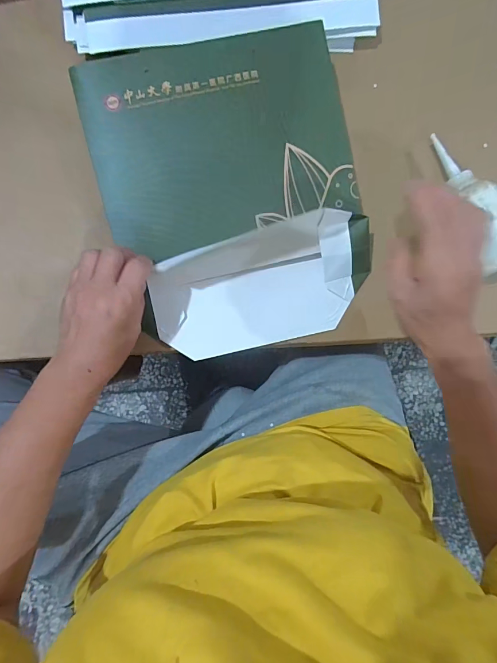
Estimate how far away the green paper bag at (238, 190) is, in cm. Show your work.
Edges: (196, 43), (262, 347)
True size: about 32.9 cm
Apparent size = sqrt((262 - 196)^2 + (347 - 43)^2) = 311 px
Focal length: about 360 px
Distance = focal length * true size / apparent size = 360 * 32.9 / 311 = 38.1 cm
